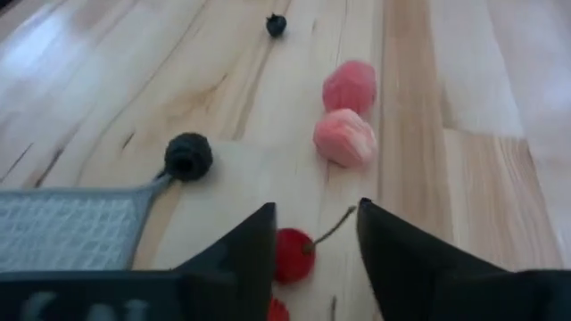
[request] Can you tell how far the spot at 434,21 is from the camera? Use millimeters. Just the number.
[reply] 219
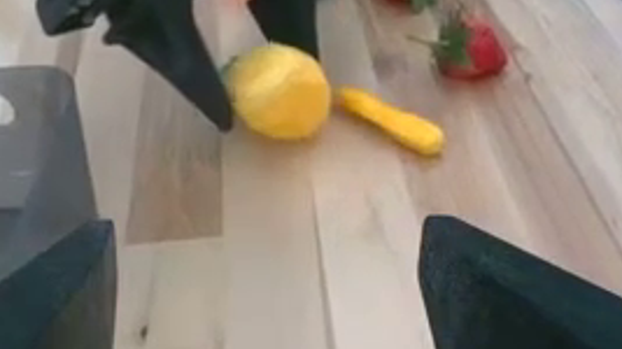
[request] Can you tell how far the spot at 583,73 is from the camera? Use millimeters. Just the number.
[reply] 420
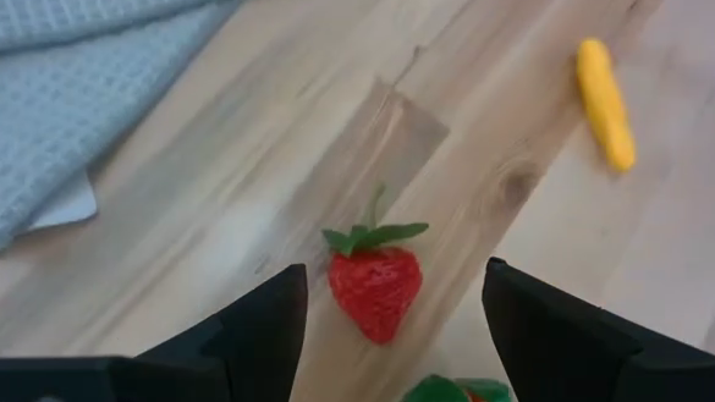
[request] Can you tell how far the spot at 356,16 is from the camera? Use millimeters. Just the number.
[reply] 189
